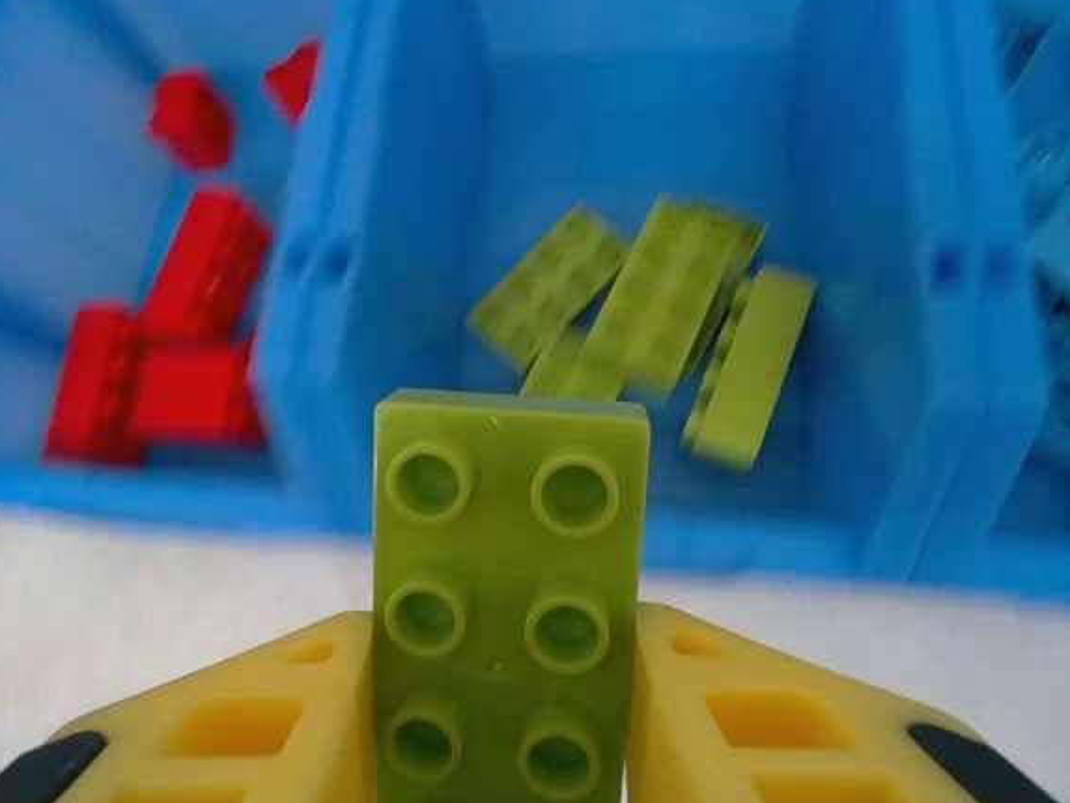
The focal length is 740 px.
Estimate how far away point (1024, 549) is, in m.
0.189
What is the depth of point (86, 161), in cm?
29.5
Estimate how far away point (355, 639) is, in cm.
8.1
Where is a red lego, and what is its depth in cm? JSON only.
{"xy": [191, 114], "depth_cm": 31.5}
